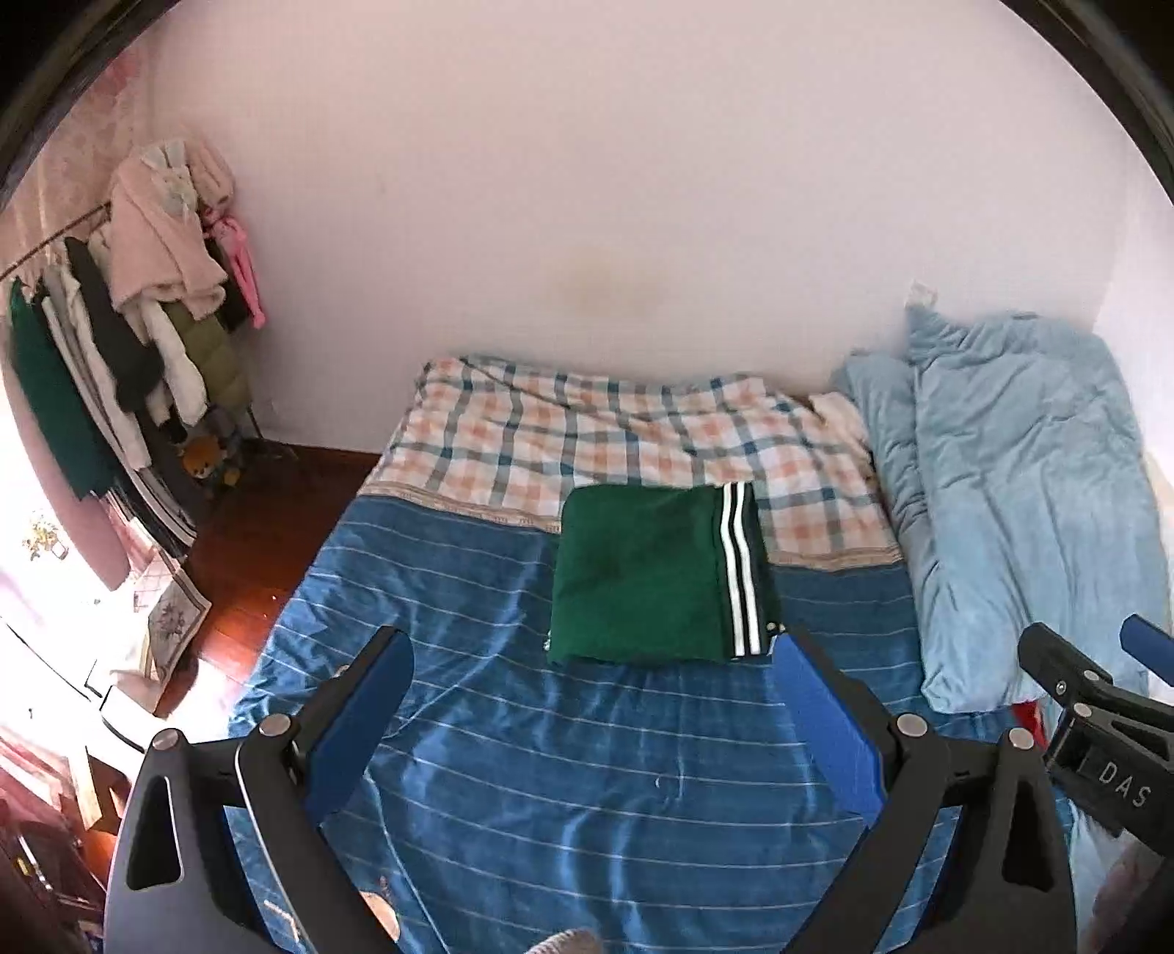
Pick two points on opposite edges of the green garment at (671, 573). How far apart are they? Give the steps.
True span ~ 28.1 cm
Endpoints: (554, 575), (765, 572)
Span in pixels = sqrt((765 - 554)**2 + (575 - 572)**2) = 211 px
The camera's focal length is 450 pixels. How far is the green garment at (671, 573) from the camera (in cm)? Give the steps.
Distance = focal length * true span / span in pixels = 450 * 28.1 / 211 = 59.9 cm
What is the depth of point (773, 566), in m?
0.714
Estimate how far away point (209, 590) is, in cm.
110.3
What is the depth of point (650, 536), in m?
0.598
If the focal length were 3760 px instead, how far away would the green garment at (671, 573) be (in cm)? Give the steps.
Distance = focal length * true span / span in pixels = 3760 * 28.1 / 211 = 500.7 cm
